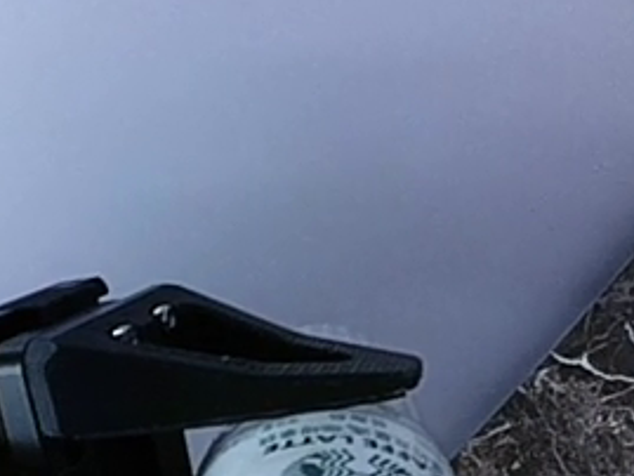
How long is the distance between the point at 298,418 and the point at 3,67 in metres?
0.467

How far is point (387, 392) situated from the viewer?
0.164m

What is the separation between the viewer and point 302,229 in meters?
0.629

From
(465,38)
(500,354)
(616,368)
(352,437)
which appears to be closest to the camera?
(352,437)

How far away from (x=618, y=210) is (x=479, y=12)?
0.230 meters

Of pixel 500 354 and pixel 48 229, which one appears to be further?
pixel 500 354

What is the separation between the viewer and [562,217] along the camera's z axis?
702 millimetres

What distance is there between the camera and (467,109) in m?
0.653

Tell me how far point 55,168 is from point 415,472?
485 millimetres

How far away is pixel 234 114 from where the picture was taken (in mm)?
595

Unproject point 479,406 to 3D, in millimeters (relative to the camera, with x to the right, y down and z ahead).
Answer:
(149, 152, 714)

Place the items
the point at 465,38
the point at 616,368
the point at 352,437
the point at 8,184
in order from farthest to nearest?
the point at 465,38, the point at 616,368, the point at 8,184, the point at 352,437

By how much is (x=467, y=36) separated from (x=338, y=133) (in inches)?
5.37

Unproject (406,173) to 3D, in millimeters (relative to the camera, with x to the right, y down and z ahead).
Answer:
(72, -53, 647)

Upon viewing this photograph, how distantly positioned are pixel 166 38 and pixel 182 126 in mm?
65

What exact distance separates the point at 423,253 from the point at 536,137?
0.143m

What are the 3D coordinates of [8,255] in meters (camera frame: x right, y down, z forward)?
(-0.225, 0.008, 0.561)

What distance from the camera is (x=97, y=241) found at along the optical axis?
1.903 ft

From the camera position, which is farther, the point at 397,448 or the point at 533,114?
the point at 533,114

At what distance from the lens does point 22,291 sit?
56.9 cm

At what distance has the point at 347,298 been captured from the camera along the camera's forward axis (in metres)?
0.651

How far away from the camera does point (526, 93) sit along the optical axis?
0.666 metres
